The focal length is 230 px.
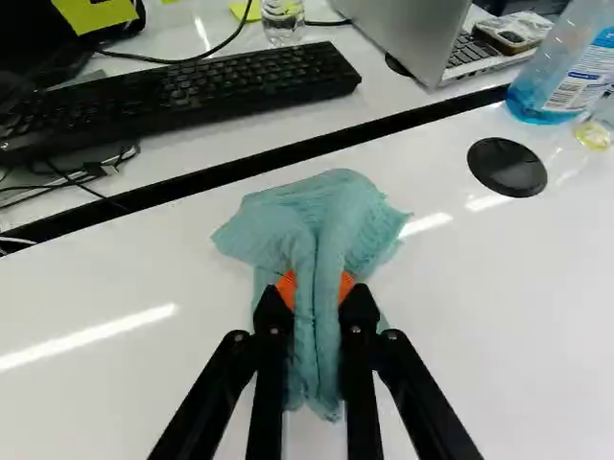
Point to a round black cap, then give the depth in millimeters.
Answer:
[507, 168], 264 millimeters

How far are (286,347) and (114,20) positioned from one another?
42.8 centimetres

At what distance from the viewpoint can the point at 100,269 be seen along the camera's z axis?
217mm

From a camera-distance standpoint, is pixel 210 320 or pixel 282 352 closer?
pixel 282 352

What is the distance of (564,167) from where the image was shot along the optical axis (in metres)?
0.267

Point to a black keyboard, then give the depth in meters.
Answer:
(201,91), 0.276 meters

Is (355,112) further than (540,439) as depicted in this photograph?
Yes

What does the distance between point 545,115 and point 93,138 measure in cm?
54.5

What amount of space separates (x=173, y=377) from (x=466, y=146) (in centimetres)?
38.7

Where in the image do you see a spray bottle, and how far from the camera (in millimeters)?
(566, 72), 236 millimeters

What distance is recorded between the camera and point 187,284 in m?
0.211

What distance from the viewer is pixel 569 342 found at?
0.186m

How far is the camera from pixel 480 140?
28.4 cm

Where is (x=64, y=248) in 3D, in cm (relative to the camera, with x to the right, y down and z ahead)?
(-25.6, 1.0, 22.7)

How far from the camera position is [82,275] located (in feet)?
0.706

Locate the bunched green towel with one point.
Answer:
(335, 217)

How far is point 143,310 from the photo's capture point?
20.1 cm

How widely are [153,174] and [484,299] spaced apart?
0.363m

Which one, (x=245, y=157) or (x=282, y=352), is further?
(x=245, y=157)

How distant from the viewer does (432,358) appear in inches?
7.19

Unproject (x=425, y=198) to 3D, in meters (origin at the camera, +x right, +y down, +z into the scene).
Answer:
(0.119, -0.044, 0.249)
